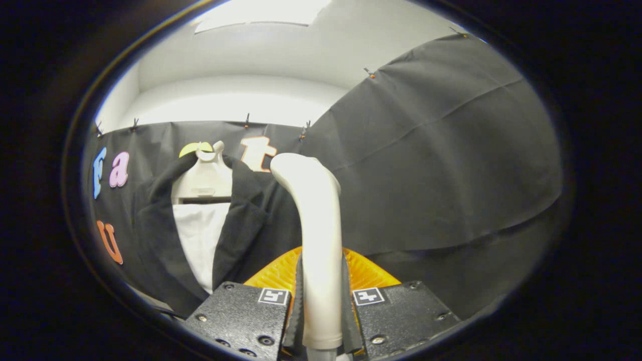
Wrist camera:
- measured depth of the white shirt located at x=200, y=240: 183 millimeters.
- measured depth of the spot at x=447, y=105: 273 millimeters.
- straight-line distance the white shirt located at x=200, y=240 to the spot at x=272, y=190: 165 millimeters.
